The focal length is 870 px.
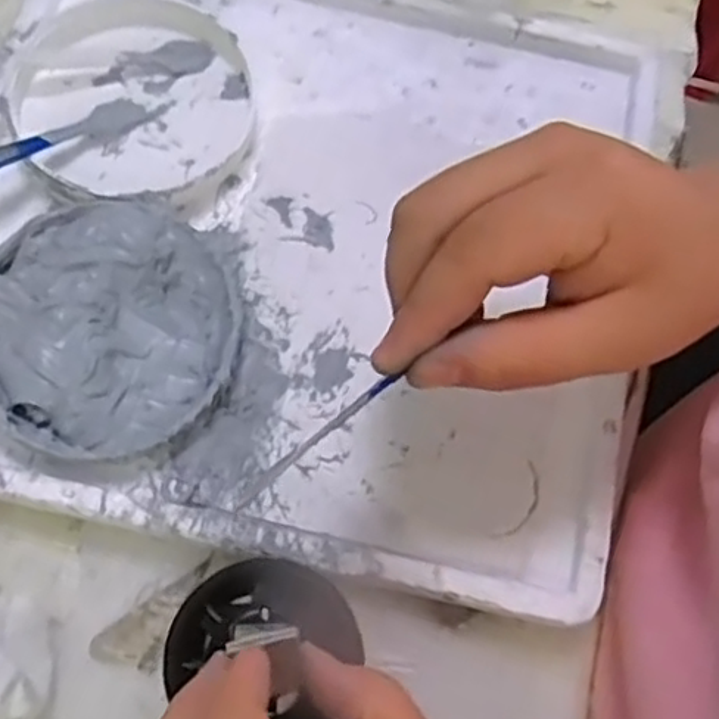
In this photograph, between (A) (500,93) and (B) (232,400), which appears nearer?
(B) (232,400)

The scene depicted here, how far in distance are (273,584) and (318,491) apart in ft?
0.181

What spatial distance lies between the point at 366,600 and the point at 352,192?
0.535ft

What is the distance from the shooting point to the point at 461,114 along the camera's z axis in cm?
38.2

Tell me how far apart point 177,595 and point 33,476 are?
0.218 ft

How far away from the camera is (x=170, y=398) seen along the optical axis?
32.5 cm

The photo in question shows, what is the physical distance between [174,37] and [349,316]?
15.0 centimetres

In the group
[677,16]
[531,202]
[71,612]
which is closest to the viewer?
[531,202]

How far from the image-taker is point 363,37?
0.391m

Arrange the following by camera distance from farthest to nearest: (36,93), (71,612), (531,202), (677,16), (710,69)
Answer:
1. (710,69)
2. (677,16)
3. (36,93)
4. (71,612)
5. (531,202)

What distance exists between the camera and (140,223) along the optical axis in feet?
1.096

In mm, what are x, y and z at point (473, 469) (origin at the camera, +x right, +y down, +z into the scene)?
(42, 41, 326)

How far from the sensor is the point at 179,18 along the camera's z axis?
1.227 feet

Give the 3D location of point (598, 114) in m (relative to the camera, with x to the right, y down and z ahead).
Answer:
(0.106, -0.109, 0.390)

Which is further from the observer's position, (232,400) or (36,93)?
(36,93)

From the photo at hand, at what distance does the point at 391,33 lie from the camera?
0.392 metres

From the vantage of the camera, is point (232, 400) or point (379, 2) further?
point (379, 2)

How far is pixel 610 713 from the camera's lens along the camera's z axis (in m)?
0.310

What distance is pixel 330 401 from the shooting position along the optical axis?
13.06 inches

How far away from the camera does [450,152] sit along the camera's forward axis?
0.377 m

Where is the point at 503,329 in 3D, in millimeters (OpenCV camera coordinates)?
(40, -8, 245)

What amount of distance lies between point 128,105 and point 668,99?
0.243m

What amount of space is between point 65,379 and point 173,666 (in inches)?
4.51
